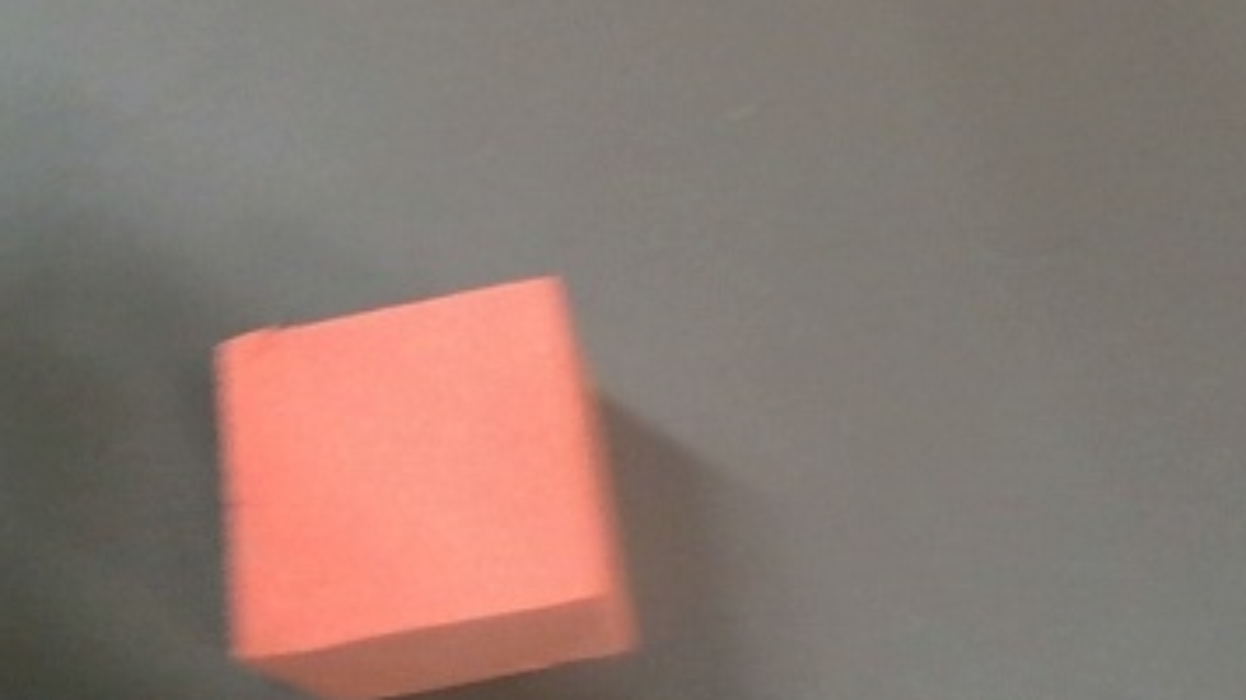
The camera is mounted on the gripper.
How wide does the hand have to open to take the orange block at <411, 449>?
6.6 centimeters.
